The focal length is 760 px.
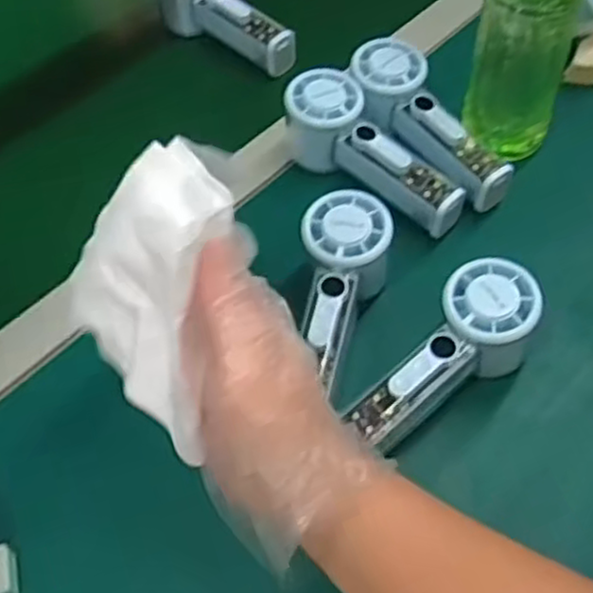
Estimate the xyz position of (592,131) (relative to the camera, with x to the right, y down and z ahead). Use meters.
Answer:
(0.340, -0.189, 0.843)

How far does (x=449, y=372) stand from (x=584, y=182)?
346 millimetres

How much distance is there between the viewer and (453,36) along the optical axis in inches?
26.34

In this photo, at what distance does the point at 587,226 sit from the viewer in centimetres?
91.5

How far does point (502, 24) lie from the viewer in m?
0.485

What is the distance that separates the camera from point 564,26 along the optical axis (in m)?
0.478

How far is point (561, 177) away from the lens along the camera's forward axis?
919 mm

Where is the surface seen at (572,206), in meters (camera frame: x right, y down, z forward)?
(0.344, -0.112, 0.916)

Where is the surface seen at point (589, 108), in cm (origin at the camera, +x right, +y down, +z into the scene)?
(33.4, -21.5, 83.5)

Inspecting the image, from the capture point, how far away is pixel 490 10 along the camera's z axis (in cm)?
49.2

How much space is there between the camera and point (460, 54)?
2.186 ft

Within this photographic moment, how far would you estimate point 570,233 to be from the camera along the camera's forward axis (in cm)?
94.5

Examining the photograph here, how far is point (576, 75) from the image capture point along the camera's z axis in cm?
62.0
